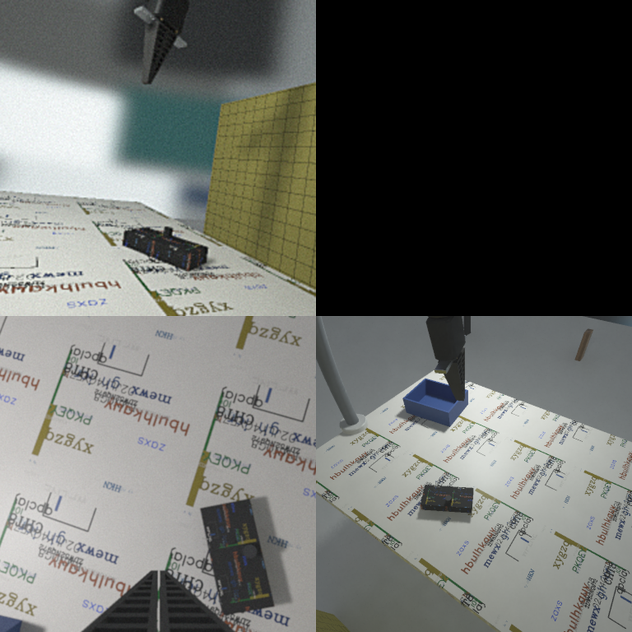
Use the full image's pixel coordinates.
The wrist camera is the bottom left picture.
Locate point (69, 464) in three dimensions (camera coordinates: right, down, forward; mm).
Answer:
(-127, -13, 456)

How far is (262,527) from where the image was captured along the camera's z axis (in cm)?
42.2

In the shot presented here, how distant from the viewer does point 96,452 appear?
17.87 inches

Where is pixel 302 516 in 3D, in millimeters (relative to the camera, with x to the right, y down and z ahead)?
(192, 56, 418)

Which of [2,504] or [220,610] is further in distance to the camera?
[2,504]

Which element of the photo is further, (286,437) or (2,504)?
(2,504)

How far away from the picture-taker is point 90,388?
0.464 m

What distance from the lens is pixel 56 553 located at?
0.445m

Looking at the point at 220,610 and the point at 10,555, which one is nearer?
the point at 220,610

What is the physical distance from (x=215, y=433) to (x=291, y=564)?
20.0 centimetres

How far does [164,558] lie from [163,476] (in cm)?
11.1

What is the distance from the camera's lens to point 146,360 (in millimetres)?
460

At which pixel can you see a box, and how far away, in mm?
[229,559], 396 mm

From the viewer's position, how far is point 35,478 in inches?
18.06

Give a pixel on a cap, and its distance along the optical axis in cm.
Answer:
(249, 550), 38.0 cm

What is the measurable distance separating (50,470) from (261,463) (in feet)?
0.977

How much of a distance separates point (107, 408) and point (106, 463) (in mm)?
81

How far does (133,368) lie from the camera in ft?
1.512

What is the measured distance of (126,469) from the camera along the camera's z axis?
447 millimetres
